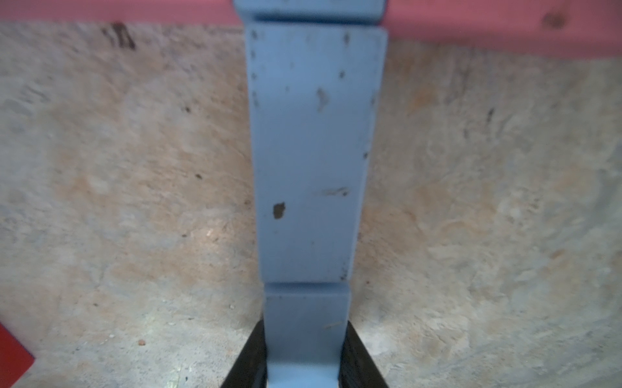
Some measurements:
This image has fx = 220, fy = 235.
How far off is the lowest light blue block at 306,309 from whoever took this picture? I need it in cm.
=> Somewhere near 7.1 cm.
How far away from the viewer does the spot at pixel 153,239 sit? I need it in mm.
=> Around 77 mm.
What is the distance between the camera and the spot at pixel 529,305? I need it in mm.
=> Somewhere near 97 mm.
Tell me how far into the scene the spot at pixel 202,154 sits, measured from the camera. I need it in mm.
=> 65 mm, roughly.
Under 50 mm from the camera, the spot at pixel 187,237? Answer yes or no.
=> no
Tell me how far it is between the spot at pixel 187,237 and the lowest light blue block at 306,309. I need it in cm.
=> Roughly 4.7 cm.
